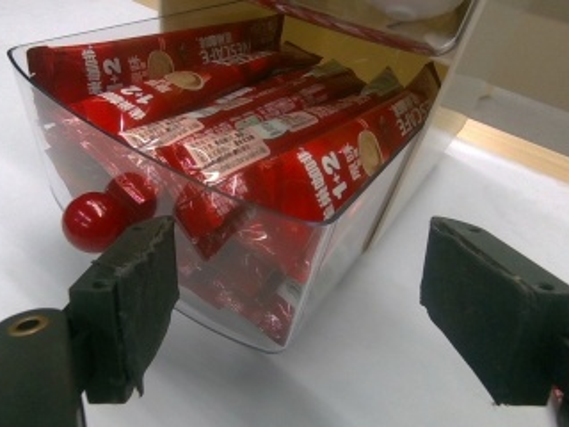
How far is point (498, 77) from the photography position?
1414 mm

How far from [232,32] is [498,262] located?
16.5 centimetres

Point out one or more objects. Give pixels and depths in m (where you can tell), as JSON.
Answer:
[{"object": "drawer", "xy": [333, 241]}, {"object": "red ball knob", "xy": [95, 219], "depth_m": 0.100}]

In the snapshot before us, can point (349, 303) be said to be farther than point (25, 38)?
No

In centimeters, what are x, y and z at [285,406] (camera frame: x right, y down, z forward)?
(0.0, 6.8, 13.6)

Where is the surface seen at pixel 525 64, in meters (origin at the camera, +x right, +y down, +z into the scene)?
(0.807, -0.499, 1.334)

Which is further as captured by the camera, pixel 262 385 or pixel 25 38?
pixel 25 38

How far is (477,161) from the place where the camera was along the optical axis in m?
0.282

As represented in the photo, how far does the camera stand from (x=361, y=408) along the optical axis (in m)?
0.140

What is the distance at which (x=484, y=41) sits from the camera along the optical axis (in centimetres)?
14.2

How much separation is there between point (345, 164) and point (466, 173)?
17.2 cm

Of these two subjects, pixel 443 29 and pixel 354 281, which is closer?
pixel 443 29

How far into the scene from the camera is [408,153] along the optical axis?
0.133 m

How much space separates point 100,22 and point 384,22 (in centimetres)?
34.3

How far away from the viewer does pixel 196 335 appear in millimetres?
149

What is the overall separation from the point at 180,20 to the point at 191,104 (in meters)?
0.046

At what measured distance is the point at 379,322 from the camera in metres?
0.168

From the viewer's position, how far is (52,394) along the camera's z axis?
0.048m
